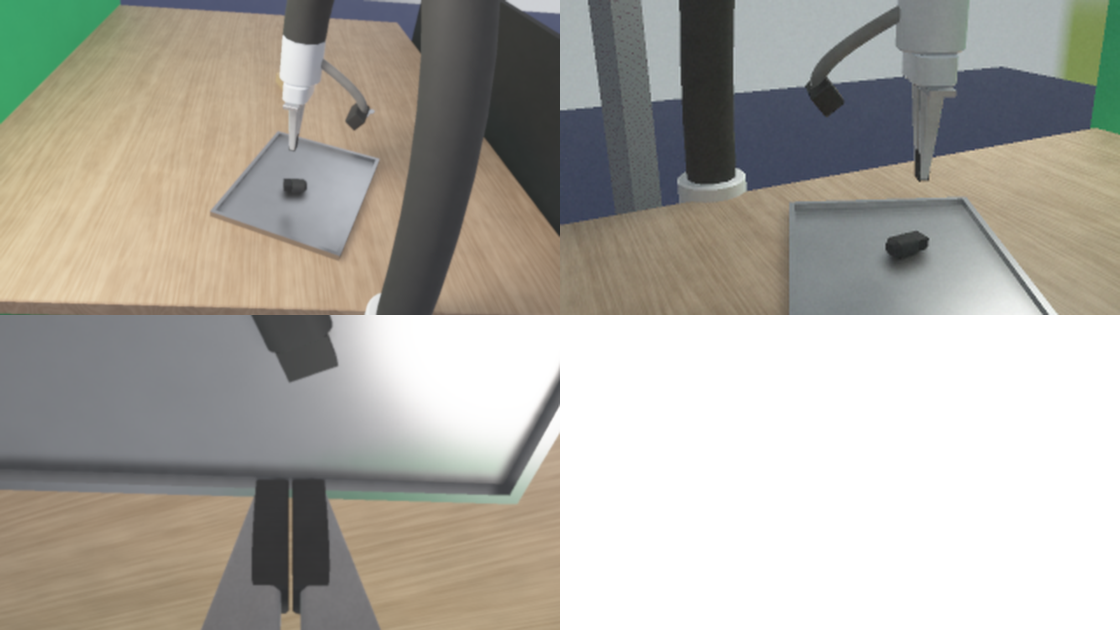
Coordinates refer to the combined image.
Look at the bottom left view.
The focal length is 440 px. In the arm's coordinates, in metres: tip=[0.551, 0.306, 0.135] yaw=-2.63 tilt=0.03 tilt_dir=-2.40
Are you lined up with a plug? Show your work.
Plug: at (293, 318)
Where the gripper would land: (285, 357)
Offset right in the image ~ 0.003 m
Offset up in the image ~ 0.017 m
Image right, in the arm's axes = (cos(yaw), sin(yaw)) = (cos(-2.63), sin(-2.63)) = (-0.872, -0.490)
Image up, in the arm's axes = (-sin(yaw), cos(yaw)) = (0.490, -0.872)
Move = offset right * image right + offset up * image up = 0.003 * (-0.872, -0.490) + 0.017 * (0.490, -0.872) = (0.006, -0.016) m
Goal = tip + move = (0.551, 0.306) + (0.006, -0.016) = (0.557, 0.290) m
Distance to move = sqrt(0.006**2 + (-0.016)**2) = 0.017 m
Lined up (within 0.02 m)? 0.017 < 0.02, so yes
